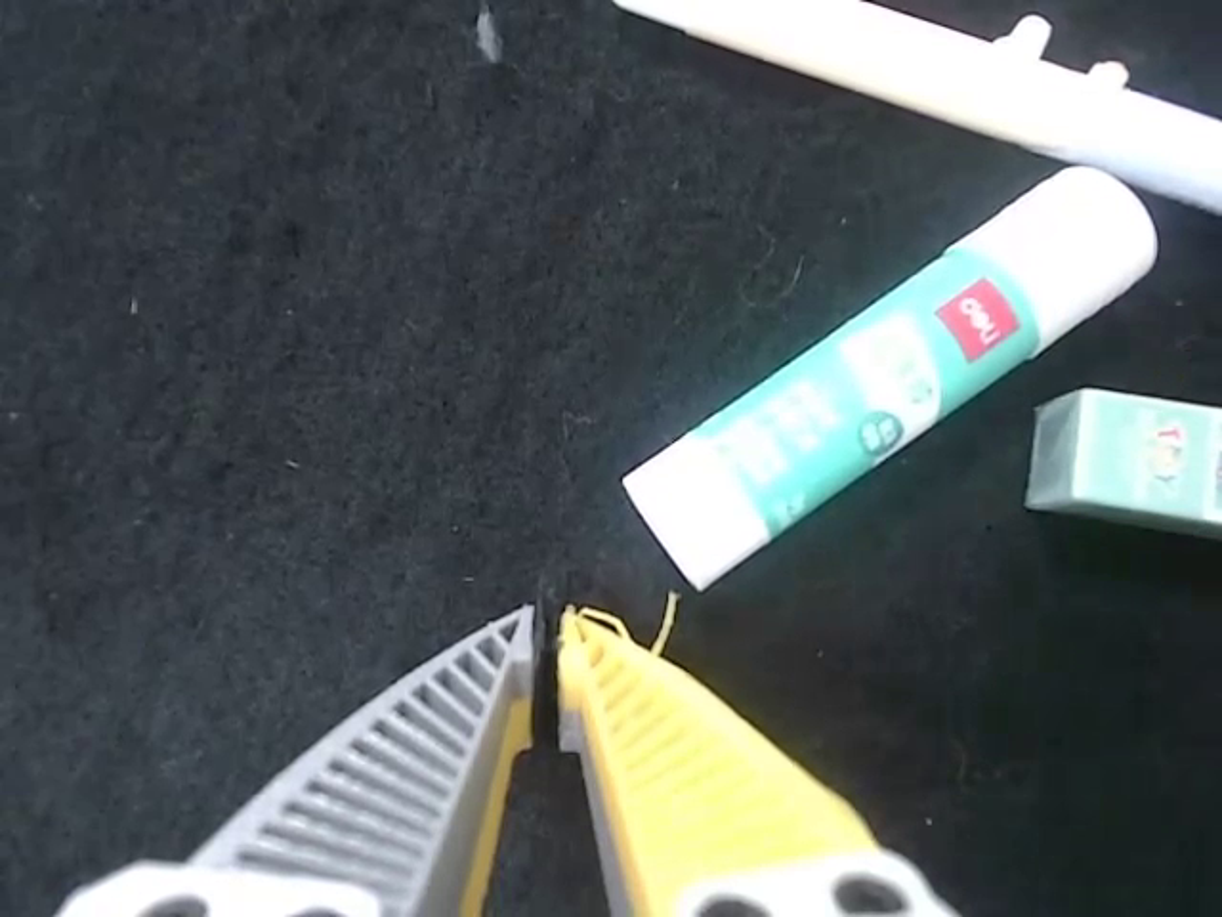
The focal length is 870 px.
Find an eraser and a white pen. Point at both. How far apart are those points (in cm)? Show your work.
Eraser: pixel (1127, 461), depth ≈ 12.1 cm
White pen: pixel (955, 79), depth ≈ 13.7 cm
Difference in the image plane ≈ 6.2 cm
Depth difference = 13.7 − 12.1 = 1.6 cm
Distance = √(difference in the image plane² + depth difference²) = √(6.2² + 1.6²) = 6.4 cm
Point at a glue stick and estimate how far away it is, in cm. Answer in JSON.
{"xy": [898, 373], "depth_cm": 11.8}
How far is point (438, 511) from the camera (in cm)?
14.0
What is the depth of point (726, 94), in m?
0.14
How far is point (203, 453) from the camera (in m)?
0.14
